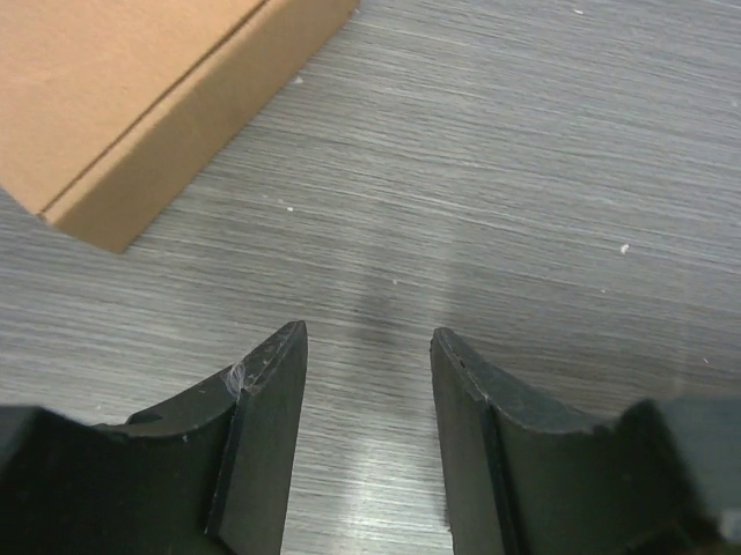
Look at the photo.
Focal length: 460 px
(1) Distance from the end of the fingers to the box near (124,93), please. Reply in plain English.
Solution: The distance from the fingertips to the box is 5.1 in.
